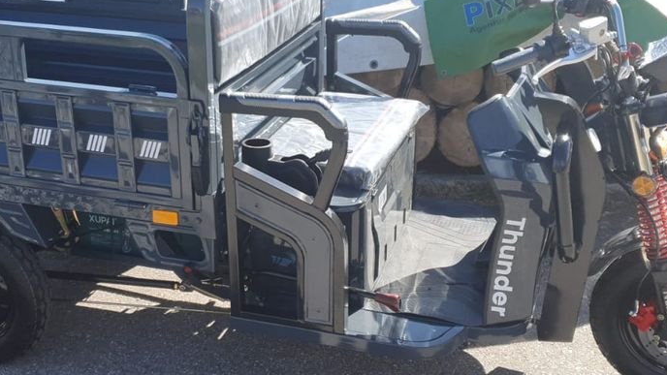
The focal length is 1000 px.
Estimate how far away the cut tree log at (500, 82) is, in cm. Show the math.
Edges: (488, 65), (488, 98)
True span ~ 21.0 cm
Span in pixels = 98 - 65 = 33 px
Distance from the camera = focal length * true span / span in pixels = 1000 * 21.0 / 33 = 636.4 cm
